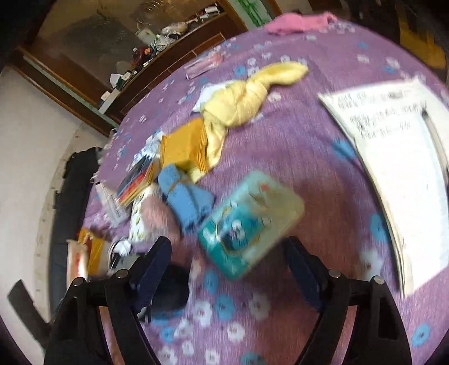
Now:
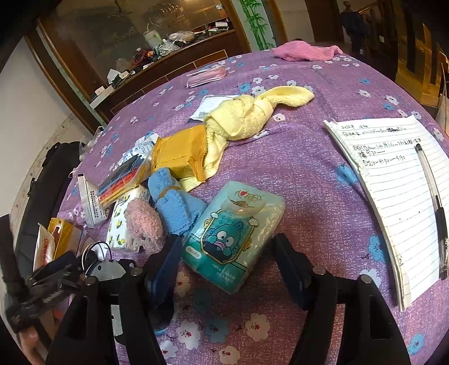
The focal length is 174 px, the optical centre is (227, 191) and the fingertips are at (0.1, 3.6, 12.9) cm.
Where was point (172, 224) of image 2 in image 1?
[182, 214]
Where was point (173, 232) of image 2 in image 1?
[183, 221]
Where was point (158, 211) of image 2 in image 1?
[169, 204]
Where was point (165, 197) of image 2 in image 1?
[174, 191]
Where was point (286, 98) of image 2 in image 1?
[278, 77]
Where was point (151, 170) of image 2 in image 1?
[161, 167]
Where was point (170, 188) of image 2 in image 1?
[178, 182]
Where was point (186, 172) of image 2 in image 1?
[192, 164]
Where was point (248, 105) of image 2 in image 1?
[238, 91]
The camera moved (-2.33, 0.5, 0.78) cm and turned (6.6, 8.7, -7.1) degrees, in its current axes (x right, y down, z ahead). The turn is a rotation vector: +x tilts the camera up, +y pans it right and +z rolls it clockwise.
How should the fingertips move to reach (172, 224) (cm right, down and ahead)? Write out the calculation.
Match in image 1: (182, 214)
Lens distortion: small
With the camera's turn undone = (182, 214) rotated by (-6.6, -8.7, 7.1) degrees = (147, 229)
Shift in x = 147 - 172 = -25 px
Pixels from centre = 147 - 227 = -80 px
Depth = (focal length × move right - pixels from centre × move ahead) / shift = (174 × (-2.33) - (-80) × 0.78) / (-25) = (-405.42 - (-62.4)) / (-25) = -343.02 / (-25) = 13.7 cm
Right of the camera ≈ -4.6 cm
Down from the camera ≈ 2.8 cm
Offset = (right, down, depth) - fingertips = (-4.6, 2.8, 13.7) - (0.1, 3.6, 12.9) = (-4.7, -0.8, 0.8) cm
Is that point where the fingertips would close? maybe
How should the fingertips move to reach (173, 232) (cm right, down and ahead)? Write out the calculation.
Match in image 1: (183, 221)
Lens distortion: small
With the camera's turn undone = (183, 221) rotated by (-6.6, -8.7, 7.1) degrees = (147, 236)
Shift in x = 147 - 173 = -26 px
Pixels from centre = 147 - 227 = -80 px
Depth = (focal length × move right - pixels from centre × move ahead) / shift = (174 × (-2.33) - (-80) × 0.78) / (-26) = (-405.42 - (-62.4)) / (-26) = -343.02 / (-26) = 13.2 cm
Right of the camera ≈ -4.4 cm
Down from the camera ≈ 3.3 cm
Offset = (right, down, depth) - fingertips = (-4.4, 3.3, 13.2) - (0.1, 3.6, 12.9) = (-4.5, -0.3, 0.3) cm
Is that point where the fingertips would close? maybe
